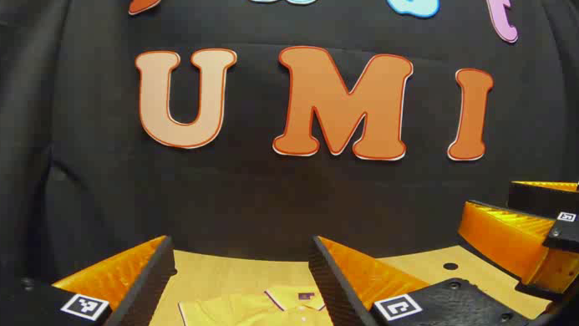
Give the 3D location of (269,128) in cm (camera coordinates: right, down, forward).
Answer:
(-5.3, -10.4, 70.4)

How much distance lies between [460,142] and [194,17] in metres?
0.885

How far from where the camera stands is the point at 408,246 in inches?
31.17

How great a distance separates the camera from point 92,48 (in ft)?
2.034

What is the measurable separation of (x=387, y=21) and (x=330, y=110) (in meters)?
0.348

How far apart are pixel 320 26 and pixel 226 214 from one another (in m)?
0.655

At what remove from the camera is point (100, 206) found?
2.308 feet

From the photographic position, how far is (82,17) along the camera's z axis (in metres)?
0.584

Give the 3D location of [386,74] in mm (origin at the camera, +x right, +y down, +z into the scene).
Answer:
(273, -257, 657)

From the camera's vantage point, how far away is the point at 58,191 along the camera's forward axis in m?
0.660

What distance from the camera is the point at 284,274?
73.4cm

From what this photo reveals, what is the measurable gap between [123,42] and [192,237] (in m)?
0.744

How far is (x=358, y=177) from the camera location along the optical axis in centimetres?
75.5

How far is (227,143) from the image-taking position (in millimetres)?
703

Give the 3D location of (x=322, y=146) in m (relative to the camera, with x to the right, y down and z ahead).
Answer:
(0.091, -0.048, 0.718)

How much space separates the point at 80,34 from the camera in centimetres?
59.8

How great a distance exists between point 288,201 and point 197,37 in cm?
59.0

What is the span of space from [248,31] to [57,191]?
877mm
